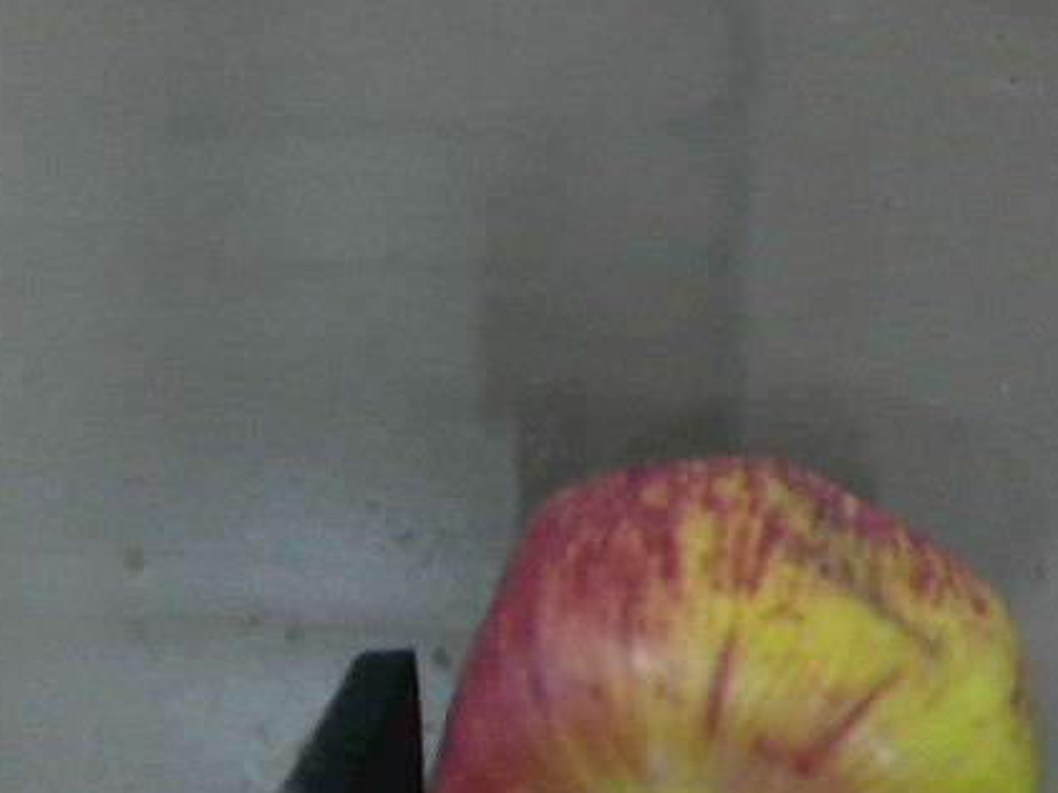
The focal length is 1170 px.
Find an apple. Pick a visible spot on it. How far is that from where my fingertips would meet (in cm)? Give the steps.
Where the fingertips would meet: pixel (759, 681), depth ~ 16.0 cm
Apple: pixel (726, 665), depth ~ 10.4 cm
Ahead = object depth - fingertip depth = 10.4 - 16.0 = -5.6 cm
Right of the fingertips ~ -0.7 cm
Down from the fingertips ~ -2.2 cm
Total distance = sqrt(ahead**2 + right**2 + down**2) = sqrt((-5.6)**2 + (-0.7)**2 + (-2.2)**2) = 6.1 cm
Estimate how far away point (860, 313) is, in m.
0.16
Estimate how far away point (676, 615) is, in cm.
10.7
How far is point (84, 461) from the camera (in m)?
0.17
